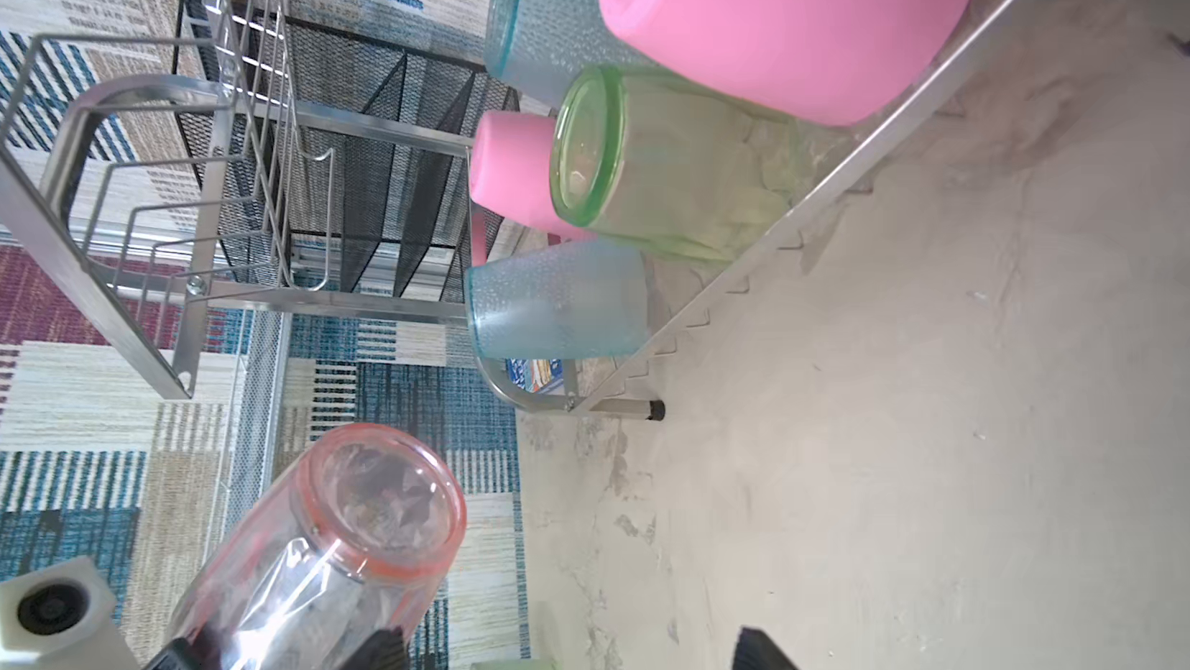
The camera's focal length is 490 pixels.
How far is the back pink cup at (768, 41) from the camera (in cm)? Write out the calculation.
Real size ≈ 10.4 cm
Edge pixels: (624, 41), (943, 41)
Apparent size = 943 − 624 = 319 px
Distance from the camera = focal length × real size / apparent size = 490 × 10.4 / 319 = 16.0 cm
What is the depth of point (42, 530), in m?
0.591
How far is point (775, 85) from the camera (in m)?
0.171
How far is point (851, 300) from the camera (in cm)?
24.6
